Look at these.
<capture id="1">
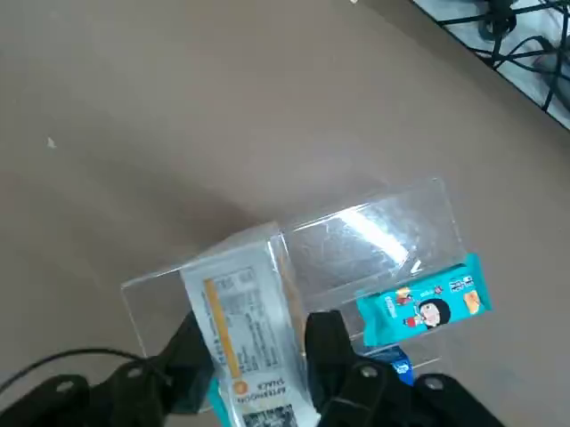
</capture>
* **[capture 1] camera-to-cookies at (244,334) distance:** 129 mm
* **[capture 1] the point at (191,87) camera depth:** 428 mm
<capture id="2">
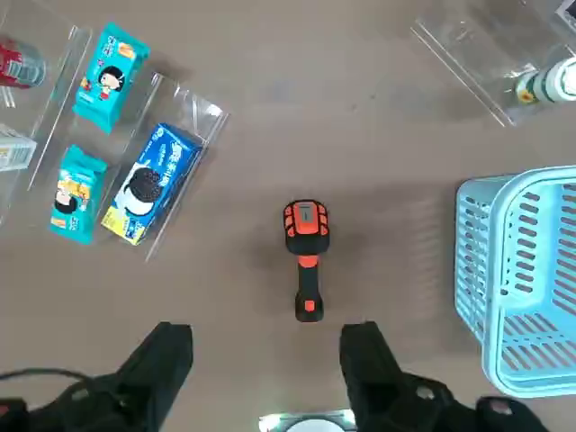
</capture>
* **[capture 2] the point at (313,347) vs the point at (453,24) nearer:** the point at (453,24)
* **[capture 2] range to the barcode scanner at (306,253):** 535 mm
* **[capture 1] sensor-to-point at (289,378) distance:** 130 mm
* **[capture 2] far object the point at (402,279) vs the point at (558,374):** the point at (402,279)
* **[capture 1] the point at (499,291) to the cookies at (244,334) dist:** 439 mm
